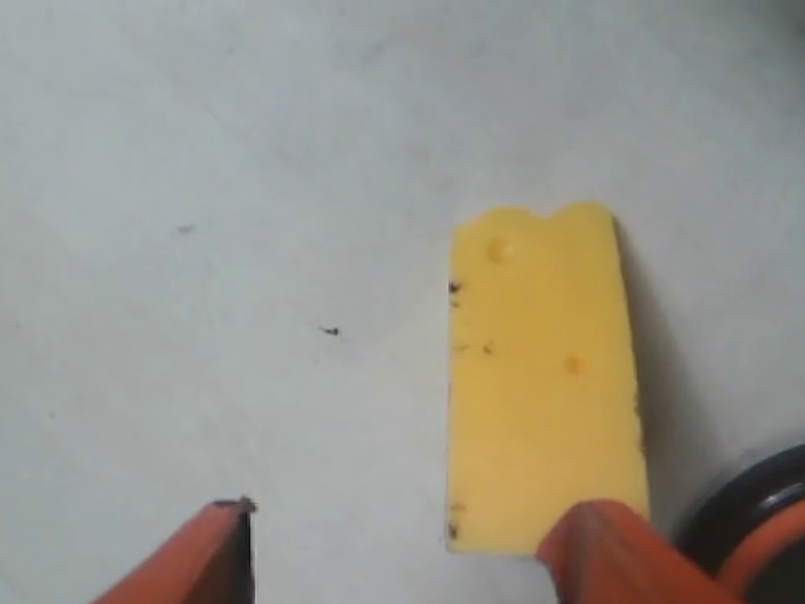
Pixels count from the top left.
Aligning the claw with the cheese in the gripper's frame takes 2.2 centimetres to the right and 1.2 centimetres up.
